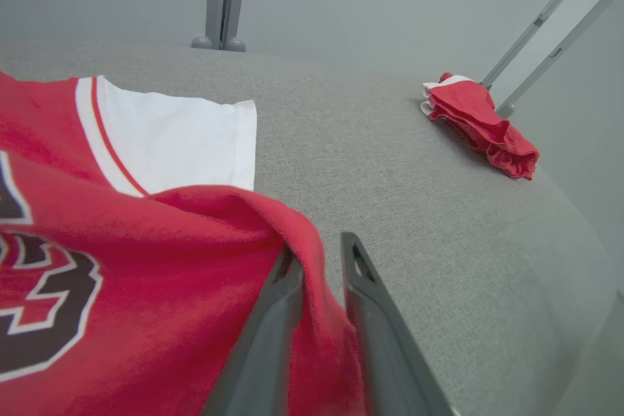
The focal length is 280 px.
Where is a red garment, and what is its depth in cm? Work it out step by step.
Position in the image: (462, 103)
Endpoints: (435, 87), (536, 161)
Size in the image = sqrt((536 - 435)^2 + (161 - 87)^2) = 125 px
Real size: about 17.4 cm
Depth = focal length * real size / size in the image = 280 * 17.4 / 125 = 39.0 cm
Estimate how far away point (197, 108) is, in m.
0.232
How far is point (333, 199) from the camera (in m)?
0.237
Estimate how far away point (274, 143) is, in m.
0.248
